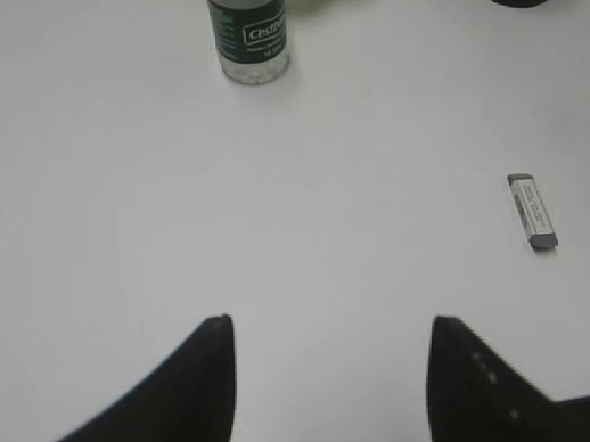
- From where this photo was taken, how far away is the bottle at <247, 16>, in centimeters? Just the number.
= 40.5
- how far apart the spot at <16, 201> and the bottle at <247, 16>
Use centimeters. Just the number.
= 21.1
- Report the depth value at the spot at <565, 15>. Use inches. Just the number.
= 19.8
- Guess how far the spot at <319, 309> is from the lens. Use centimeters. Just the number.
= 36.1
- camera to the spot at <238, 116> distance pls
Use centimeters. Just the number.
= 44.7
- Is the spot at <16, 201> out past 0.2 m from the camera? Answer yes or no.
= Yes.
